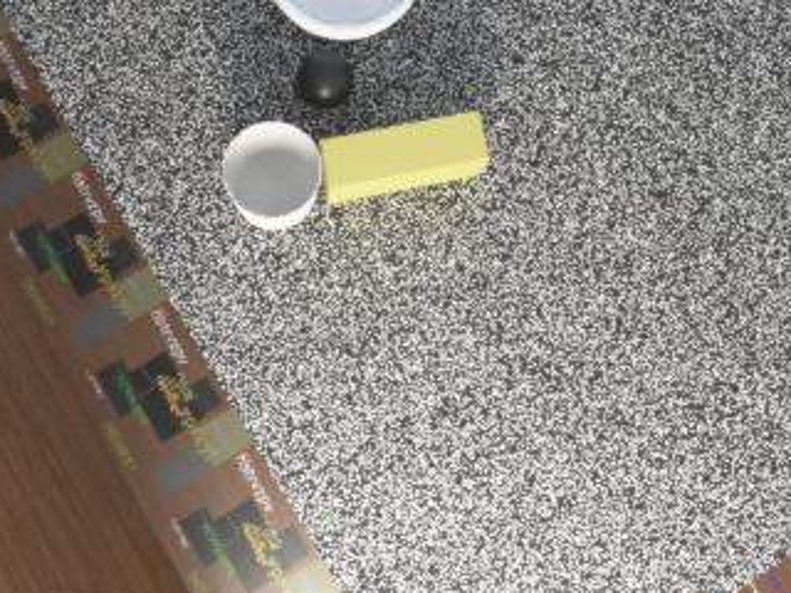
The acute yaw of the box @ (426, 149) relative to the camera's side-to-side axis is 12 degrees.
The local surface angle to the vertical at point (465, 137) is 90 degrees.
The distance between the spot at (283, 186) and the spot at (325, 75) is 11.4 cm.
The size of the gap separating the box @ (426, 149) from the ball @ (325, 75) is 3.8 cm.
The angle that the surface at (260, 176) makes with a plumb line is 90 degrees.
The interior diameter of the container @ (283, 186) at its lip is 8.6 cm.
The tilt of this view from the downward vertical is 8 degrees.
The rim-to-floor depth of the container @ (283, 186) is 7.3 cm.
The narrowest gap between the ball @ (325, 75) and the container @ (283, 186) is 4.1 cm.
